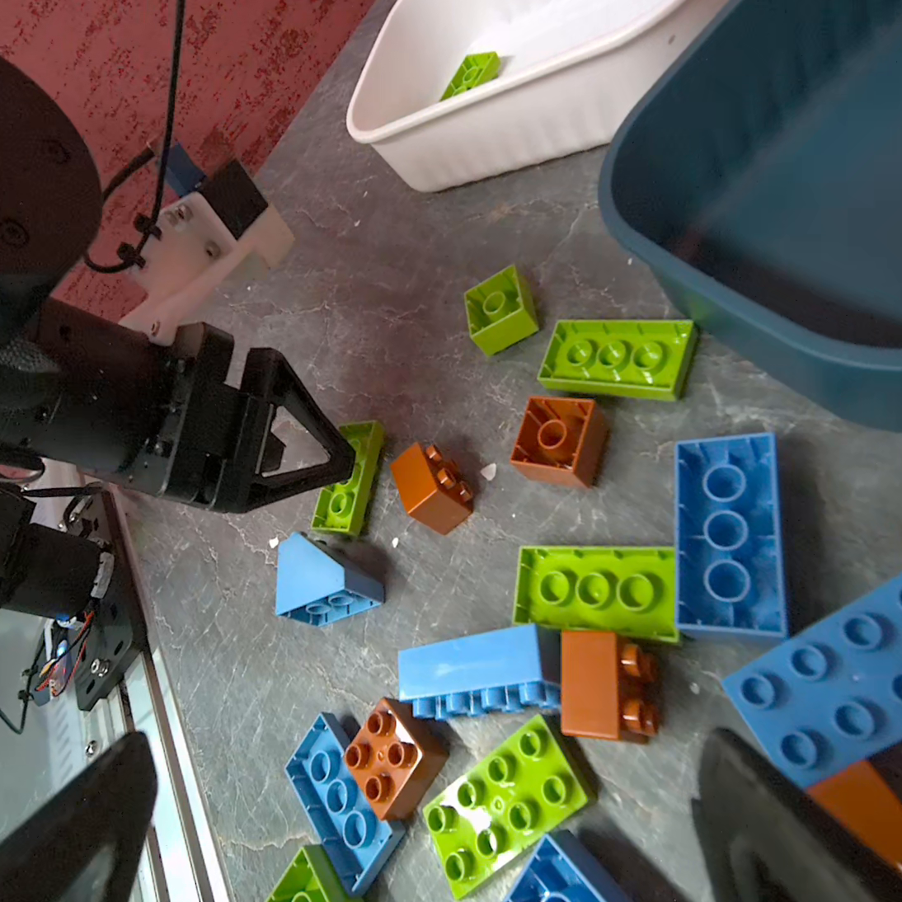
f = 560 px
[INFO] the orange-brown lego at (395,758) depth from viewpoint: 9.0 inches
[INFO] real distance the orange-brown brick at (439,500) to the white tub at (582,50): 8.2 inches
[INFO] the orange-brown brick at (439,500) size along longest axis: 1.7 inches
[INFO] the orange-brown brick at (439,500)_width: 1.1 inches
[INFO] the orange-brown lego at (395,758) physical width: 1.4 inches
[INFO] the orange-brown brick at (439,500) camera depth: 10.3 inches
